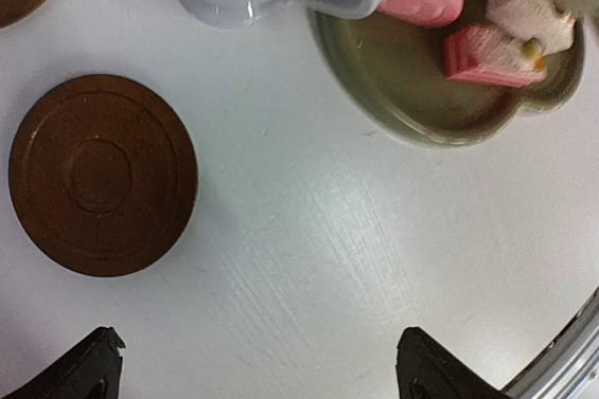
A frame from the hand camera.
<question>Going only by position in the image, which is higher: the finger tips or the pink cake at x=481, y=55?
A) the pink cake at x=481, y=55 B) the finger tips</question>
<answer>A)</answer>
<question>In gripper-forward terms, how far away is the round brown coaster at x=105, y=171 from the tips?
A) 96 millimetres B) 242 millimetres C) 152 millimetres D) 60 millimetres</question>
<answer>A)</answer>
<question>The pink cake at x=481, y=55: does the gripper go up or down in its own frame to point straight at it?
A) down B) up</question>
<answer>B)</answer>
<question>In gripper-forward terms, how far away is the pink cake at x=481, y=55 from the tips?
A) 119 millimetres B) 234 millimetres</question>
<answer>A)</answer>
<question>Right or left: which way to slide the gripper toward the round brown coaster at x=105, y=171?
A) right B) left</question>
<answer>B)</answer>
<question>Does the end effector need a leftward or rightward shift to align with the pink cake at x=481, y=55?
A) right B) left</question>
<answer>A)</answer>
